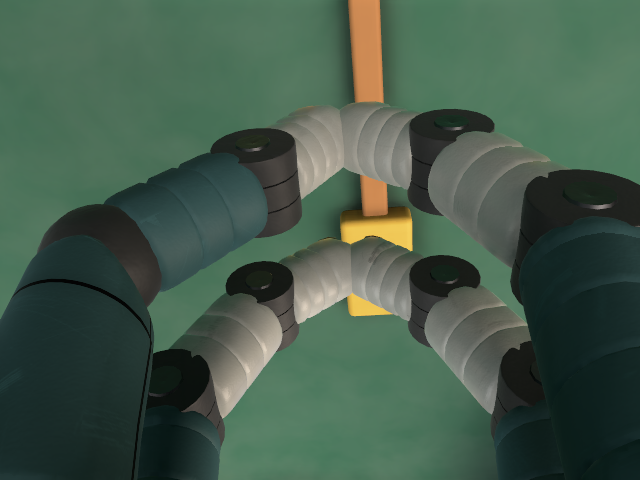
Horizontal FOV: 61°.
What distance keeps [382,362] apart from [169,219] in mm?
261

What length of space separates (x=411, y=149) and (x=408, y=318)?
0.044 meters

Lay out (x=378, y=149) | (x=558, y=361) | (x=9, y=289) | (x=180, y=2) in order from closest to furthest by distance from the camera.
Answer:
(x=558, y=361) → (x=378, y=149) → (x=180, y=2) → (x=9, y=289)

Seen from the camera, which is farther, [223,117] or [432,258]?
[223,117]

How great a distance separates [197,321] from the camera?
0.119 meters

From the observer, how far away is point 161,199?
88 mm

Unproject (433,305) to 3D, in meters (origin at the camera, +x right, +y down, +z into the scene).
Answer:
(0.025, 0.015, 0.122)

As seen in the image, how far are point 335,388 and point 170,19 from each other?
229mm

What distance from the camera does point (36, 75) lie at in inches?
9.31

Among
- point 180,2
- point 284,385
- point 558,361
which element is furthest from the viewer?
point 284,385

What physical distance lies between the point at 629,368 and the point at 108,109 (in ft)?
0.784

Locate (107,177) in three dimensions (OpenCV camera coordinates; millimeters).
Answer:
(-102, -30, 264)

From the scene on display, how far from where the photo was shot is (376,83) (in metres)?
0.224

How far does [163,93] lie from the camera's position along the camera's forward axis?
239 mm

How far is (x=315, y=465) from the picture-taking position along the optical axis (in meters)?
0.389

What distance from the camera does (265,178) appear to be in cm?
9.9

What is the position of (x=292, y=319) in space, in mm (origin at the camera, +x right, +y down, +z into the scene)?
(-7, 19, 130)

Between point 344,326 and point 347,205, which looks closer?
point 347,205

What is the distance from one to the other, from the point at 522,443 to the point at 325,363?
0.246 meters

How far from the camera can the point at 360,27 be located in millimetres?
212

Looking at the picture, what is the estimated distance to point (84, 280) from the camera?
6.9cm

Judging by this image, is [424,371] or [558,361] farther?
[424,371]

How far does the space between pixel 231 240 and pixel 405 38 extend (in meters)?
0.159
